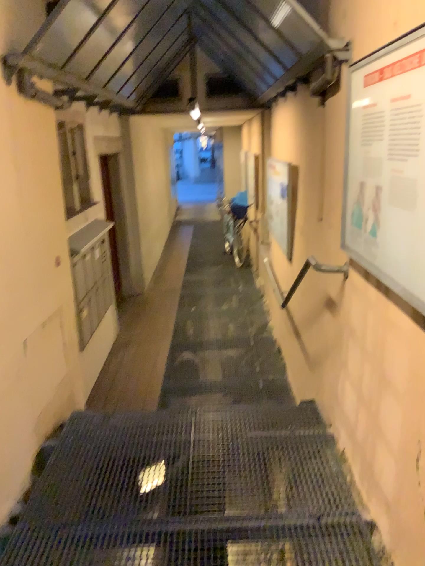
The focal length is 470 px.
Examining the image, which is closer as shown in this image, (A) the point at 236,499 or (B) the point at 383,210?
(B) the point at 383,210

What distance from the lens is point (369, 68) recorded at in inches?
75.6

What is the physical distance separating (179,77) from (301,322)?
2.78m

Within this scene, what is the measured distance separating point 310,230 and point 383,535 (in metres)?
2.15

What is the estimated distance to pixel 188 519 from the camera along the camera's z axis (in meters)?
2.17

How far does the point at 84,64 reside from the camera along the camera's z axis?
10.3 feet

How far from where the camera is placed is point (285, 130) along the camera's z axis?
4367 mm

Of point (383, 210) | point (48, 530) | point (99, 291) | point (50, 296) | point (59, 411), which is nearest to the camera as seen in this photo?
point (383, 210)

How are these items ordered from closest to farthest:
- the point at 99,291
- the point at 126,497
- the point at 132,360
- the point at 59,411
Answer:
the point at 126,497 → the point at 59,411 → the point at 99,291 → the point at 132,360

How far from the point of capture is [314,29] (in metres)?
2.65

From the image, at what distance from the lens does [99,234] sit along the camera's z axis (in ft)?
15.3

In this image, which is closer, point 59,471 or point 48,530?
point 48,530

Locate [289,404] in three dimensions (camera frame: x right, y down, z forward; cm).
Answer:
(53, 87, 319)

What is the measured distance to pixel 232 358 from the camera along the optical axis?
15.8 ft

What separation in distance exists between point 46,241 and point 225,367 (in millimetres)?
2404

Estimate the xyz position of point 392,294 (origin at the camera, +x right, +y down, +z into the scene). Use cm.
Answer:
(75, 7, 194)

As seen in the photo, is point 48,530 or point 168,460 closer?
point 48,530

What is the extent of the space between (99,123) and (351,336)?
368 cm

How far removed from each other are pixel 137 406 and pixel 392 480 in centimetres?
259

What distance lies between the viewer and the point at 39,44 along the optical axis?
2.49 m

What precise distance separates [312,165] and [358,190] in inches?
56.1

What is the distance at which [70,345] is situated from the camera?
3303mm

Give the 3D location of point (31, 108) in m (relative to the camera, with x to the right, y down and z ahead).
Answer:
(-1.02, -0.95, 2.65)
